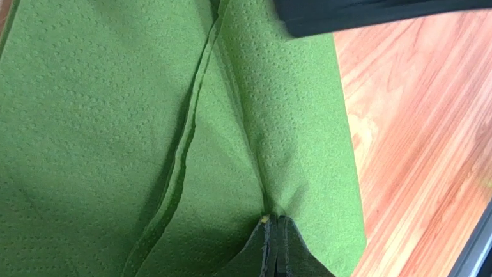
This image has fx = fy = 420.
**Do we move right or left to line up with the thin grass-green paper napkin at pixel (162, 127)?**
left

